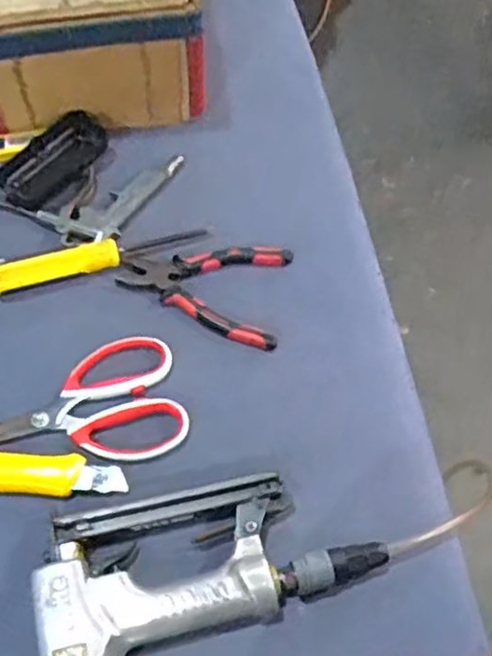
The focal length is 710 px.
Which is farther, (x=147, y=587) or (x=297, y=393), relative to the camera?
(x=297, y=393)

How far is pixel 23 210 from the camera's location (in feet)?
2.192

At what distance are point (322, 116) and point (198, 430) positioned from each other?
368 millimetres

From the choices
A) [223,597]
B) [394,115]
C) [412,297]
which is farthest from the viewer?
[394,115]

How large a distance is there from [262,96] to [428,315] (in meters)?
0.796

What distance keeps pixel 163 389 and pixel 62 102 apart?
302 millimetres

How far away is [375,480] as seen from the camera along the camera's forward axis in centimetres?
57.5

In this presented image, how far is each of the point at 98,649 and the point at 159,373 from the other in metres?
0.222

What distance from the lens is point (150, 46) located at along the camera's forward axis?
648mm

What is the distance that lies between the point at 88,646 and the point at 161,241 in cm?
35.1

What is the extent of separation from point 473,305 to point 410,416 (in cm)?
90.6

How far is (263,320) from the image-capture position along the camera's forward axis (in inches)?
24.43

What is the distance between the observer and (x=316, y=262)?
2.169 feet

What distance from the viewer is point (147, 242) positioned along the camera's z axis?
0.654m

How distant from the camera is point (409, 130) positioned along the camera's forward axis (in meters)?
1.638

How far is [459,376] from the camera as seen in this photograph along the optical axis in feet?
4.629

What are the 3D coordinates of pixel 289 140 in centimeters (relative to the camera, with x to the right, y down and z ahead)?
(4.4, -18.8, 74.0)

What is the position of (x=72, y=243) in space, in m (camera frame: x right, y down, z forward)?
(-0.159, -0.077, 0.658)

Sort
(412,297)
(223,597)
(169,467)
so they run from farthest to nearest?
(412,297) → (169,467) → (223,597)

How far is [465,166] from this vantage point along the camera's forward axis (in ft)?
5.462

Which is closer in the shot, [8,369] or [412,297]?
[8,369]

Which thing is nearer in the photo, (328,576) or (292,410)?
(328,576)

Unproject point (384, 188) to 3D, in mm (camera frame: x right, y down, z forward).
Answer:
(320, -320, 1706)
